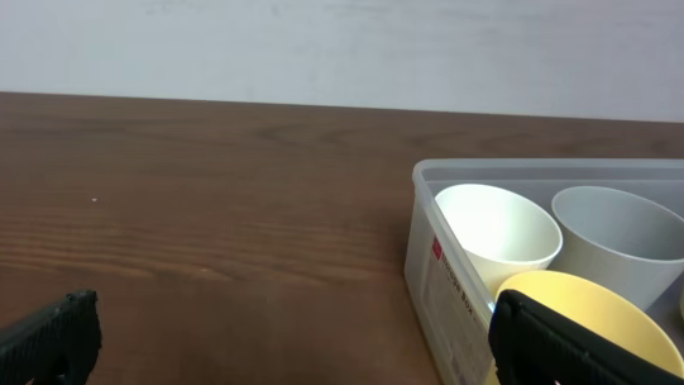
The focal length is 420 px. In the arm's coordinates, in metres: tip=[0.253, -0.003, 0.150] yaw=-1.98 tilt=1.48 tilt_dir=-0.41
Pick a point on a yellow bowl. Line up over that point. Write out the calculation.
Yellow bowl: at (583, 300)
Going straight down, the gripper lands: below the picture
Error right in the picture: about 0.157 m
Error up in the picture: about 0.086 m
Picture right, in the arm's axes = (cos(yaw), sin(yaw)) = (cos(-1.98), sin(-1.98)) = (-0.398, -0.917)
Picture up, in the arm's axes = (-sin(yaw), cos(yaw)) = (0.917, -0.398)
Move = error right * picture right + error up * picture up = 0.157 * (-0.398, -0.917) + 0.086 * (0.917, -0.398) = (0.016, -0.178) m
Goal = tip + move = (0.253, -0.003) + (0.016, -0.178) = (0.269, -0.181) m
Length of the move = sqrt(0.016^2 + (-0.178)^2) = 0.179 m
Lined up before the move (within 0.02 m)? 0.179 >= 0.02, so no
